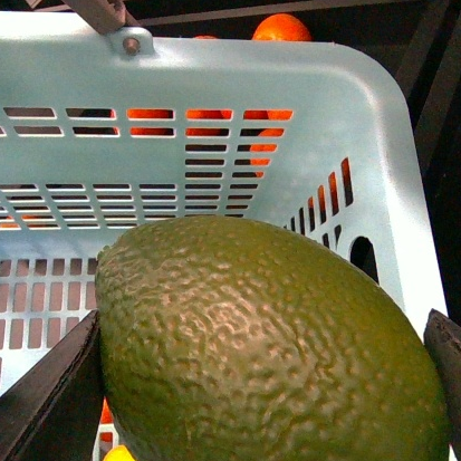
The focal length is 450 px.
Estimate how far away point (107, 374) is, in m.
0.084
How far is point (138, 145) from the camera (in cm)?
23.2
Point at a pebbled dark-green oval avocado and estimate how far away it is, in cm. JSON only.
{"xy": [266, 354], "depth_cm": 7.0}
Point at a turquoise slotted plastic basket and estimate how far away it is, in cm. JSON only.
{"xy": [200, 75], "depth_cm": 18.7}
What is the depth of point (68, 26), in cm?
17.1
